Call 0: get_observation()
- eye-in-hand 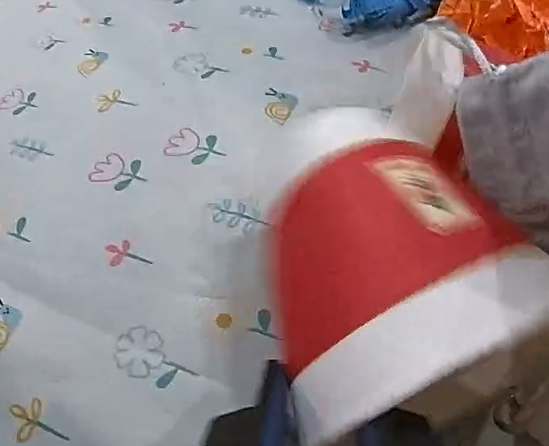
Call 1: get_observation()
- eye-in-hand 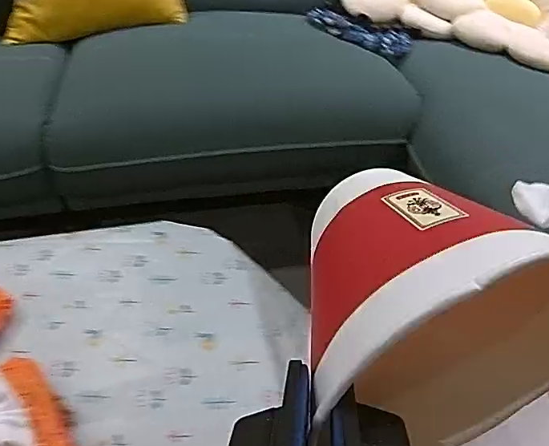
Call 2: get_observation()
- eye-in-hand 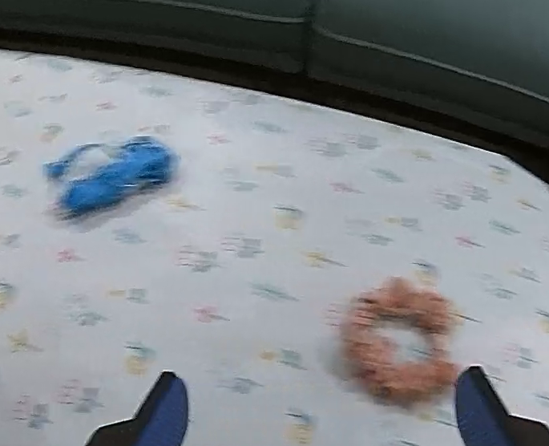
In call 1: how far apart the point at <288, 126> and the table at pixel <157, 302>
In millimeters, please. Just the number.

521

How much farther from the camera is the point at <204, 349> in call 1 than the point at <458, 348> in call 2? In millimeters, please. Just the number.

100

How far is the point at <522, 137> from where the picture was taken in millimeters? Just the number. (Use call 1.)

791

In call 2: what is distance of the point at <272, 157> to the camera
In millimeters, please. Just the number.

357

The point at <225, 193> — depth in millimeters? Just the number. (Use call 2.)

334

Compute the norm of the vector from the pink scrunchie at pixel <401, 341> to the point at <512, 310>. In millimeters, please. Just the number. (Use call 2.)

90

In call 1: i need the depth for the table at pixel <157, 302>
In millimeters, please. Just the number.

422

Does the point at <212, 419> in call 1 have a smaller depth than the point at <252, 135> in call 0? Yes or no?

no

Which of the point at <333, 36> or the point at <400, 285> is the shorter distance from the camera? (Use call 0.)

point at <400, 285>

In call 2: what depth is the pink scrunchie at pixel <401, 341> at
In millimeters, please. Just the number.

287

